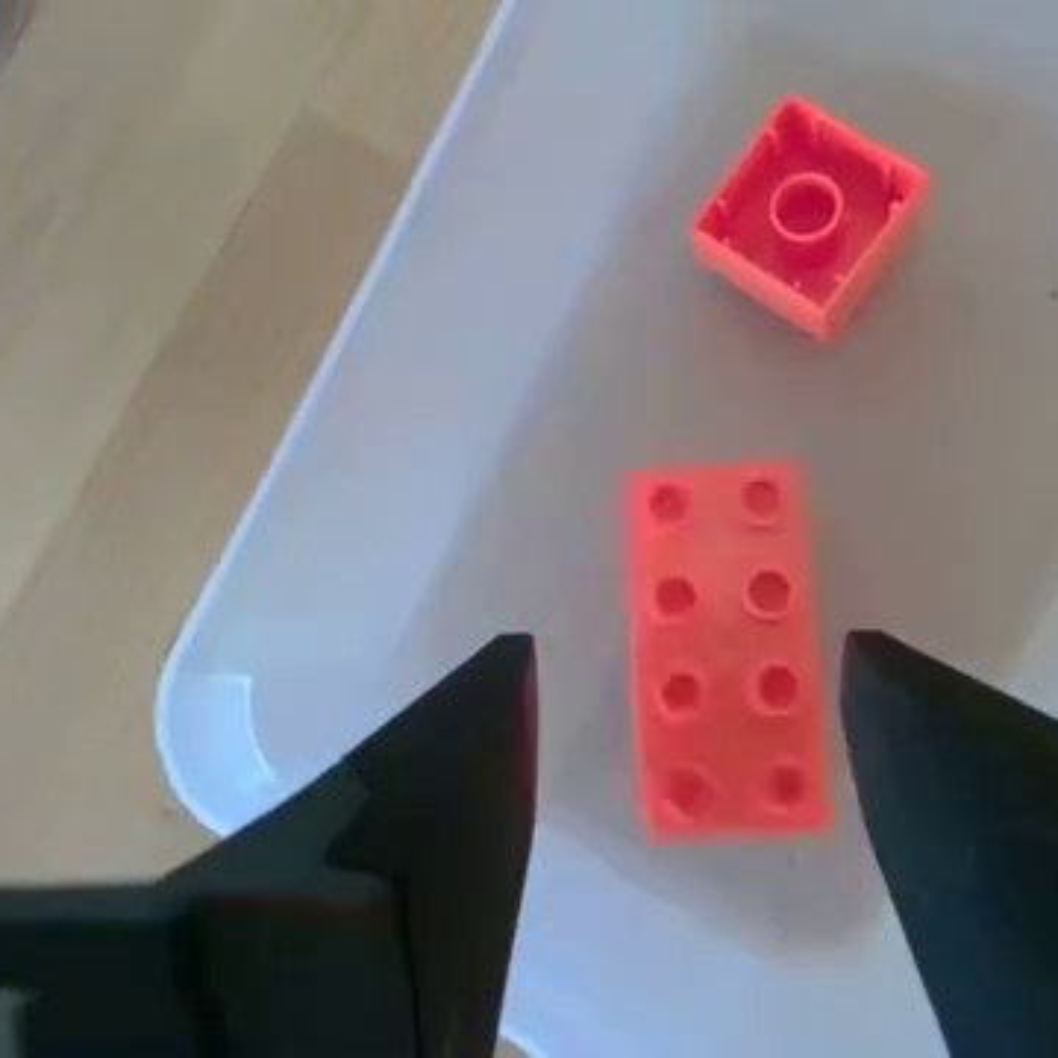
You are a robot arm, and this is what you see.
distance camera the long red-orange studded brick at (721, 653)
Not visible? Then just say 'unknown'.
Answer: 16.8 cm
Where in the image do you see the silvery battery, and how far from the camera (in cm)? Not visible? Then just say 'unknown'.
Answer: unknown
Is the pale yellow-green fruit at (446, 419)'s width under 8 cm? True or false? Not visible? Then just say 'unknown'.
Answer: unknown
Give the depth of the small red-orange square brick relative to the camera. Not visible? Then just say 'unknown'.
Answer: 18.5 cm
